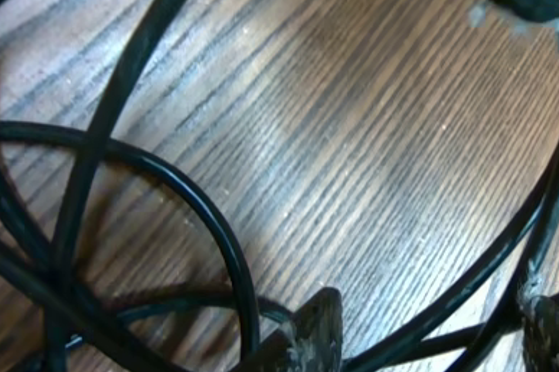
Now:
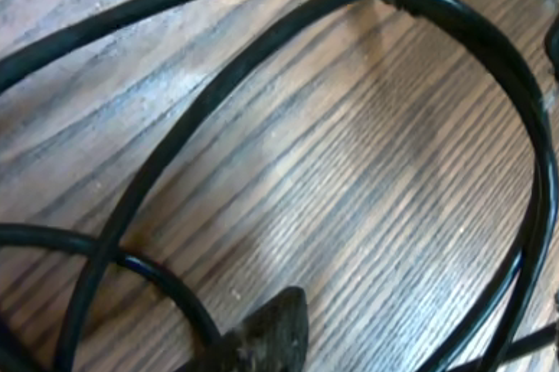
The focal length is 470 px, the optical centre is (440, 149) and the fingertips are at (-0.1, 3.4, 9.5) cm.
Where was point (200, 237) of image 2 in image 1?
[180, 133]
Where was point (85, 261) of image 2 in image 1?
[76, 155]
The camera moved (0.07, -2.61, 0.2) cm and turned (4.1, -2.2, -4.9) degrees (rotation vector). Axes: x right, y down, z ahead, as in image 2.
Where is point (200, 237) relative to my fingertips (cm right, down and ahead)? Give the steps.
Same point in image 1: (180, 133)
Lens distortion: small
Without the rotation = (180, 133) rotated by (-4.1, 2.2, 4.9) degrees = (204, 146)
Shift in y = 146 - 237 = -91 px
Pixels from centre = 146 - 149 = -3 px
Depth = (focal length * move down - pixels from centre * move ahead) / shift = (470 * (-2.61) - (-3) * 0.2) / (-91) = (-1226.7 - (-0.6)) / (-91) = -1226.1 / (-91) = 13.5 cm
Right of the camera = (x - centre x) * depth / focal length = (200 - 440) * 13.5 / 470 = -6.9 cm
Down from the camera = (y - centre y) * depth / focal length = (237 - 149) * 13.5 / 470 = 2.5 cm
Offset = (right, down, depth) - fingertips = (-6.9, 2.5, 13.5) - (-0.1, 3.4, 9.5) = (-6.8, -0.9, 4.0) cm
Between the fingers? no
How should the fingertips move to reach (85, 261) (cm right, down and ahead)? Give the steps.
Same point in image 1: (76, 155)
Lens distortion: small
Without the rotation = (76, 155) rotated by (-4.1, 2.2, 4.9) degrees = (103, 158)
Shift in y = 158 - 261 = -103 px
Pixels from centre = 158 - 149 = 9 px
Depth = (focal length * move down - pixels from centre * move ahead) / shift = (470 * (-2.61) - 9 * 0.2) / (-103) = (-1226.7 - 1.8) / (-103) = -1228.5 / (-103) = 11.9 cm
Right of the camera = (x - centre x) * depth / focal length = (85 - 440) * 11.9 / 470 = -9.0 cm
Down from the camera = (y - centre y) * depth / focal length = (261 - 149) * 11.9 / 470 = 2.8 cm
Offset = (right, down, depth) - fingertips = (-9.0, 2.8, 11.9) - (-0.1, 3.4, 9.5) = (-8.9, -0.6, 2.4) cm
Between the fingers? no
